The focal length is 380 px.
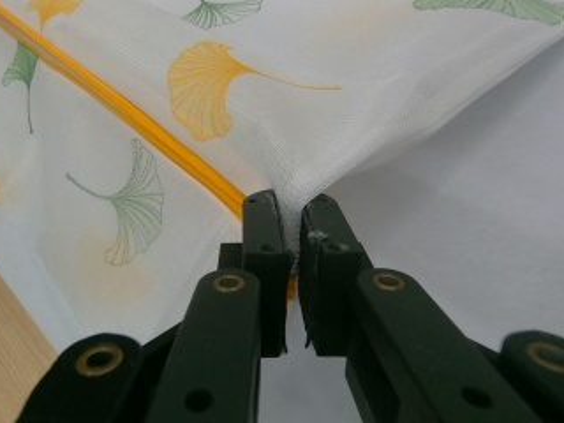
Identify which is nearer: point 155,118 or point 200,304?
point 200,304

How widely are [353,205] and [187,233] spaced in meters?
0.07

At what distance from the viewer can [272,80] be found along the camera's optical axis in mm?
153

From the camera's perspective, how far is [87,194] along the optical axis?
0.19m

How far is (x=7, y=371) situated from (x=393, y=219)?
19.9cm

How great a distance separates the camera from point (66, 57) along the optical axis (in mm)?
205

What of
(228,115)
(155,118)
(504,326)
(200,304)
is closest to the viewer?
(200,304)

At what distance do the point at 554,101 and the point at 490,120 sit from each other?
0.02 m

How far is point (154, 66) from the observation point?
17.8cm

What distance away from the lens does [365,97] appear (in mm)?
133

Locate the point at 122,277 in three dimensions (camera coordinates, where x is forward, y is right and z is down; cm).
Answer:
(17.9, -7.6, 3.2)

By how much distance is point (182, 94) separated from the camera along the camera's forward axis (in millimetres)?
169

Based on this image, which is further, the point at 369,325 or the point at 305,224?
the point at 305,224

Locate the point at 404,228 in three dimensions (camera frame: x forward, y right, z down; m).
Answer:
(0.151, 0.047, 0.006)

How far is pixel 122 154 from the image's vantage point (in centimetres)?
18.7

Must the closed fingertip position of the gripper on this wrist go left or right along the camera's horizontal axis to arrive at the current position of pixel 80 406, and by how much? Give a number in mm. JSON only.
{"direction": "left", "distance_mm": 29}

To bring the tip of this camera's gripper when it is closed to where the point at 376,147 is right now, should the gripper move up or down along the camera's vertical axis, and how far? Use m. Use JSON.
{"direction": "up", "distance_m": 0.026}

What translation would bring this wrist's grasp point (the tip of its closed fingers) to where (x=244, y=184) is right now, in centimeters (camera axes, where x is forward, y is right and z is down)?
(3.1, -1.8, -1.7)

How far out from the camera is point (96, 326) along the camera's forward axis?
177 mm

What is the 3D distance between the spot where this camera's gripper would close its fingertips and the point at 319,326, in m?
0.04

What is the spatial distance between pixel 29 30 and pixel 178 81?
0.417 feet

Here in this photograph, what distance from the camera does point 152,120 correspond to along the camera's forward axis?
0.580 feet

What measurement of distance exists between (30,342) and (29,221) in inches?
2.67

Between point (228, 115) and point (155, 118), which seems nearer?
point (228, 115)

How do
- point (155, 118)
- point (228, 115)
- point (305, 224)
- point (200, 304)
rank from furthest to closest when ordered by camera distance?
1. point (155, 118)
2. point (228, 115)
3. point (305, 224)
4. point (200, 304)

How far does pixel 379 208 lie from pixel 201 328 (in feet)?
0.36

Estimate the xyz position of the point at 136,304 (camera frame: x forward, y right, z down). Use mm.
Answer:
(173, -67, 43)
